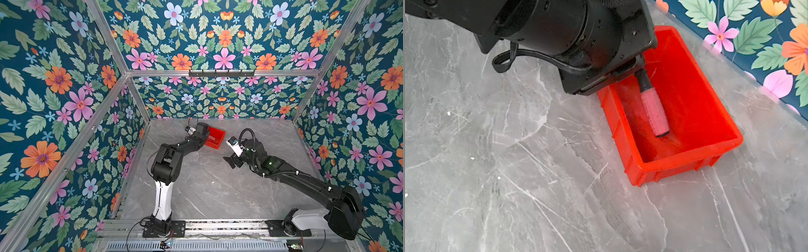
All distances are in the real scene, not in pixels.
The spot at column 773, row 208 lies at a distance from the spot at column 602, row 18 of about 313 mm.
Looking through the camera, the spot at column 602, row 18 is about 222 mm away.
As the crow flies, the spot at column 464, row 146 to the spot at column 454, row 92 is 84 mm.
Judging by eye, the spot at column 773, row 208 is 373 mm from the camera.
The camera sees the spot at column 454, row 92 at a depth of 374 mm.
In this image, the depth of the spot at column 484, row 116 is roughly 362 mm.
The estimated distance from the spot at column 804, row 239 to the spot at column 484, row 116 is 421 mm.
